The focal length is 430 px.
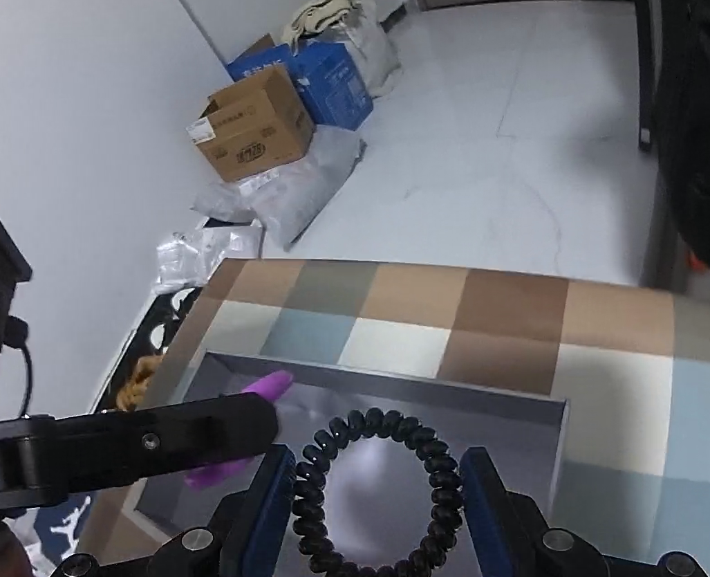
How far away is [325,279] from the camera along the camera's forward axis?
310mm

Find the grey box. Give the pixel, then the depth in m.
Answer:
(505,420), 0.159 m

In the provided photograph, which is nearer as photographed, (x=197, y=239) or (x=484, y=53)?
(x=197, y=239)

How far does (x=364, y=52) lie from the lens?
4.273 feet

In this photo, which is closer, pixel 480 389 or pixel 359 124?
pixel 480 389

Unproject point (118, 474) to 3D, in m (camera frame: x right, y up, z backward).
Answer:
(-0.058, -0.042, -0.084)

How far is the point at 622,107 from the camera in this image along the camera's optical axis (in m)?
0.96

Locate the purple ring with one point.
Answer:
(270, 386)

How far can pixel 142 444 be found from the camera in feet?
0.31

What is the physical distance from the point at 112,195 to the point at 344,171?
0.62 metres

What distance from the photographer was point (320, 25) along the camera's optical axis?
1170mm

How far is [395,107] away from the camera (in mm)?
1342

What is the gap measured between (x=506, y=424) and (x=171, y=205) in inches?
44.75

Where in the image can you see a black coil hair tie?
(308,504)

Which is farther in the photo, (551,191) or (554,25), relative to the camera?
(554,25)

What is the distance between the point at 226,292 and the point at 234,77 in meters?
1.12

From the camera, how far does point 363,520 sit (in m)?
0.18

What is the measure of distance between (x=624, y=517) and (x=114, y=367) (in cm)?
113.6

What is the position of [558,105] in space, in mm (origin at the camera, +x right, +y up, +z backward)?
(568, 547, -1051)

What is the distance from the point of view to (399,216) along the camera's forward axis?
0.99 m
